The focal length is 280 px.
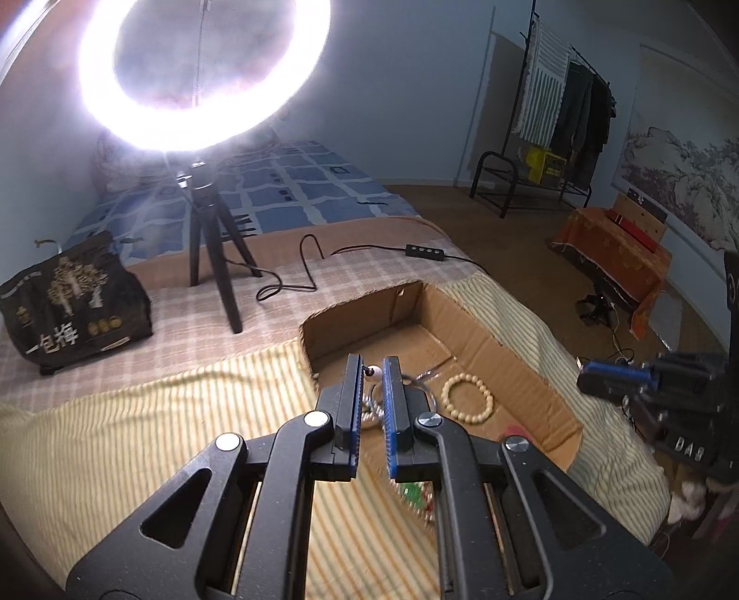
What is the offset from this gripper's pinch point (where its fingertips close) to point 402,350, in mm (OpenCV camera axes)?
(38, 34, 192)

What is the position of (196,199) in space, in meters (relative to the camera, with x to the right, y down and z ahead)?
(-0.191, -0.101, 0.261)

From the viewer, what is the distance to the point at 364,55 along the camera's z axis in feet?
3.941

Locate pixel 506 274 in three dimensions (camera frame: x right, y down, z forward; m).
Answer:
(0.603, -0.072, 1.159)

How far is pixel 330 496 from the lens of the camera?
193 millimetres

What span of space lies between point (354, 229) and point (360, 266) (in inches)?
4.97

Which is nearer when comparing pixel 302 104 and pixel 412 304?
pixel 412 304

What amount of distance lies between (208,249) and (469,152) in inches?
85.22

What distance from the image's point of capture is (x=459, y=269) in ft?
1.589

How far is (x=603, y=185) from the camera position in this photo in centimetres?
214.5

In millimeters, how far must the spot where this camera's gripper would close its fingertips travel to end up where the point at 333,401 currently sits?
41

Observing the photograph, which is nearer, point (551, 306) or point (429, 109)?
point (551, 306)

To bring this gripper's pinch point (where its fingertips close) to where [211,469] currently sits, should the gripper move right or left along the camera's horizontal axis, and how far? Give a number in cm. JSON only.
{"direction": "left", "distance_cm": 3.9}

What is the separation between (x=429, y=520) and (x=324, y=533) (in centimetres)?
8.7

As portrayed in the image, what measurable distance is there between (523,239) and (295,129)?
1.441 meters

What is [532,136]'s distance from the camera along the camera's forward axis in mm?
1531

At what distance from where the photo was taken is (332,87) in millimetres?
1277

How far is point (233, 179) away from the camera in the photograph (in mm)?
780

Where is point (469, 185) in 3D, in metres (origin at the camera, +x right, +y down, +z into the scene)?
(0.813, -0.863, 2.120)

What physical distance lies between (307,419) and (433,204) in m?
1.744

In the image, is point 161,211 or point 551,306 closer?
point 161,211

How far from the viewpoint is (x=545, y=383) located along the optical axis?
0.233 m

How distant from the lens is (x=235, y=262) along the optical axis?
0.423 meters

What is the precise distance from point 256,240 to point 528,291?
1.066 meters

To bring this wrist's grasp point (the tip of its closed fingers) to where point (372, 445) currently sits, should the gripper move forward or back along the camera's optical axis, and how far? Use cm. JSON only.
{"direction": "forward", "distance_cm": 10.2}

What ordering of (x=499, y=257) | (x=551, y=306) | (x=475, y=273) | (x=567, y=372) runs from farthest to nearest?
(x=499, y=257)
(x=551, y=306)
(x=475, y=273)
(x=567, y=372)

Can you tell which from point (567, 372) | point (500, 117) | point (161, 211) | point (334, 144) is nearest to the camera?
point (567, 372)
